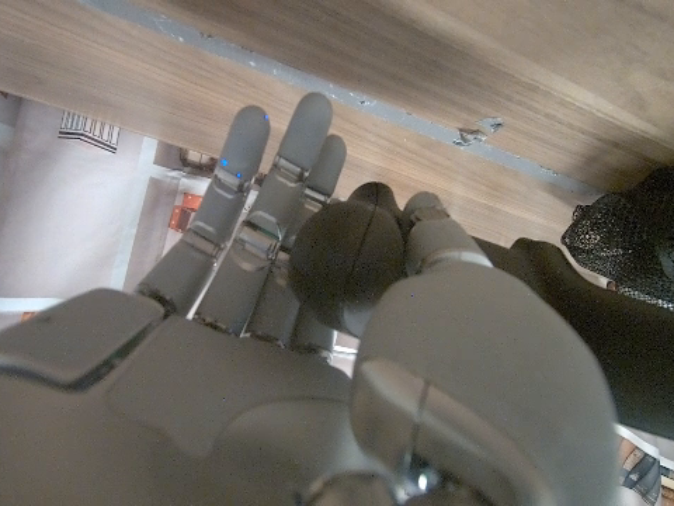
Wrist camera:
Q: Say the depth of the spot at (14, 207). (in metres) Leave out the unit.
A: 0.352
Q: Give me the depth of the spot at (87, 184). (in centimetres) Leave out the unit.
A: 38.6
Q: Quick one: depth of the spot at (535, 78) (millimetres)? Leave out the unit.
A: 176
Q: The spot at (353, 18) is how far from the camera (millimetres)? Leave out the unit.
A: 156
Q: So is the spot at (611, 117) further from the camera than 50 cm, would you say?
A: No
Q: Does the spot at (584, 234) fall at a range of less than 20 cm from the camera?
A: No
